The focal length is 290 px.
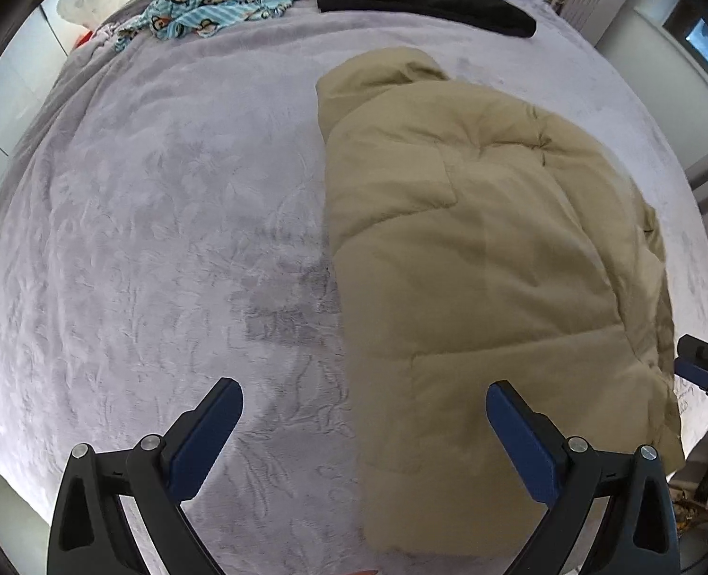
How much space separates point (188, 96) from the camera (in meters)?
0.293

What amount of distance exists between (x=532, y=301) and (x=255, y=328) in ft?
0.623

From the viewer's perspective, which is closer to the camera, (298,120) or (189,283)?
(189,283)

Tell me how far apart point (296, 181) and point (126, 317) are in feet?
0.672

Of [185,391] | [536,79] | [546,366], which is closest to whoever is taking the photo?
[546,366]

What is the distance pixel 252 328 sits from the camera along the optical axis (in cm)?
21.8

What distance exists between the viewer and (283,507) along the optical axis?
17.1cm

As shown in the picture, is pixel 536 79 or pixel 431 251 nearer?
pixel 431 251

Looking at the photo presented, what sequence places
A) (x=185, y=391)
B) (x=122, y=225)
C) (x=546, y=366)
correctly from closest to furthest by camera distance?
(x=546, y=366) → (x=185, y=391) → (x=122, y=225)

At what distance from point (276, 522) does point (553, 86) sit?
69.8 cm

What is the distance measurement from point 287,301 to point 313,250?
0.047 m

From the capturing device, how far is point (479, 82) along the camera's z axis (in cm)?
31.3

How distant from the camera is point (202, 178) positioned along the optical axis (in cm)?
25.6

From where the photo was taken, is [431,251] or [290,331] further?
[290,331]

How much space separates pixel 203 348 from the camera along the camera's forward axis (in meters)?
0.211

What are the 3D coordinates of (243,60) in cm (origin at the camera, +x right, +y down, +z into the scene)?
(-16.3, -33.5, 31.3)

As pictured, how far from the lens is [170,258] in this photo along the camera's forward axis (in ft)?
0.761

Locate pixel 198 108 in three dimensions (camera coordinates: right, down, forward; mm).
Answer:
(-199, -231, 286)

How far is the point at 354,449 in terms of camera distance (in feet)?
0.624

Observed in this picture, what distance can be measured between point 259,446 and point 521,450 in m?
0.181

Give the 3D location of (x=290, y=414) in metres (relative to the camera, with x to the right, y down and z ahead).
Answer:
(-0.047, 0.092, 0.196)

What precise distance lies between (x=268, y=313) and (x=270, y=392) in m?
0.061

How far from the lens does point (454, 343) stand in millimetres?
127
